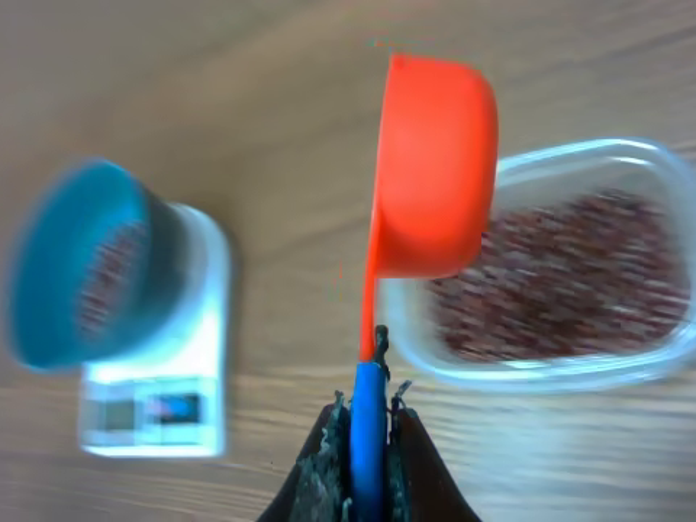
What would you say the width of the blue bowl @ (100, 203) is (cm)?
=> 16 centimetres.
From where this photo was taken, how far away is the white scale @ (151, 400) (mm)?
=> 399 millimetres.
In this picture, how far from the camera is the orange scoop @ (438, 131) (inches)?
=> 4 inches.
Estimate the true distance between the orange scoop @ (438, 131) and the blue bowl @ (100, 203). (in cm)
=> 41 centimetres.
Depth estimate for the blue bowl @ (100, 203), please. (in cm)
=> 42 centimetres.
